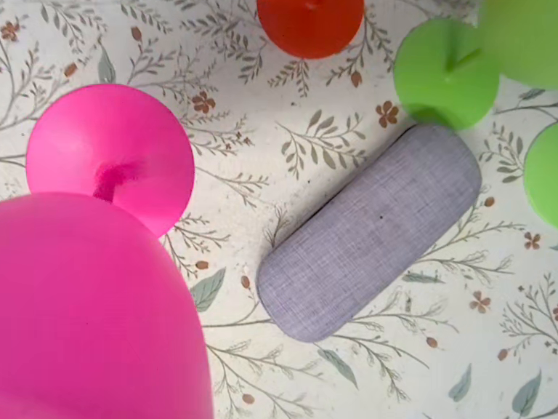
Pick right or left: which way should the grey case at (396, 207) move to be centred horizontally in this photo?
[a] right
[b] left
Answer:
b
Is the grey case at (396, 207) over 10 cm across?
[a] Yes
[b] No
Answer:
b
